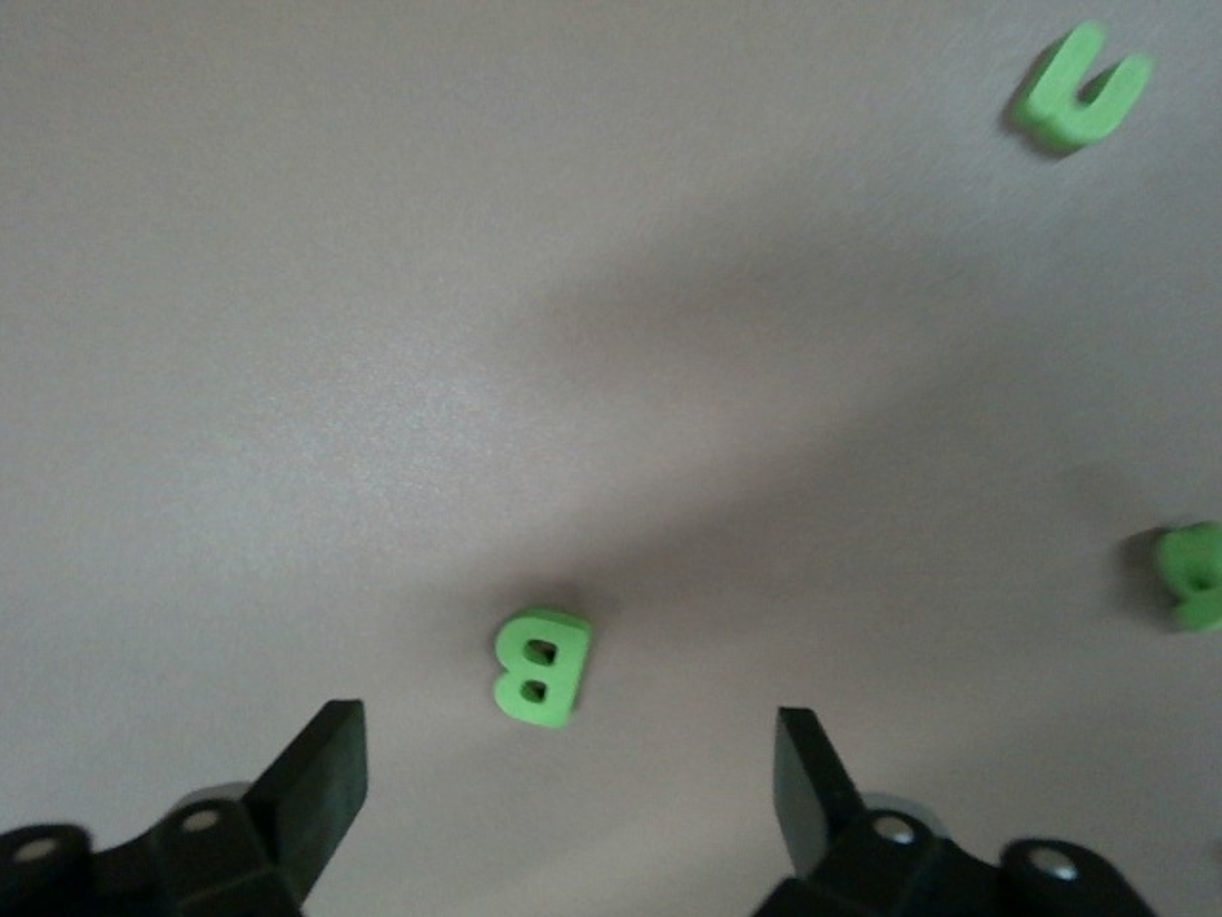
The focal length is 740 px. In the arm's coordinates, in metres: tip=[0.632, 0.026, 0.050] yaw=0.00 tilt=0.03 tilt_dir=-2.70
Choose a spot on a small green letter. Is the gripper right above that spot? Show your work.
Small green letter: pixel (541, 640)
Going straight down, the gripper lands at: (584, 673)
Offset right in the image ~ -0.013 m
Offset up in the image ~ 0.006 m
Image right, in the arm's axes = (cos(yaw), sin(yaw)) = (cos(0.00), sin(0.00)) = (1.000, 0.000)
Image up, in the arm's axes = (-sin(yaw), cos(yaw)) = (0.000, 1.000)
Move = offset right * image right + offset up * image up = -0.013 * (1.000, 0.000) + 0.006 * (0.000, 1.000) = (-0.013, 0.006) m
Target = tip + move = (0.632, 0.026) + (-0.013, 0.006) = (0.619, 0.032) m
Length of the move = sqrt((-0.013)**2 + 0.006**2) = 0.014 m
Lined up (within 0.02 m)? 0.014 < 0.02, so yes
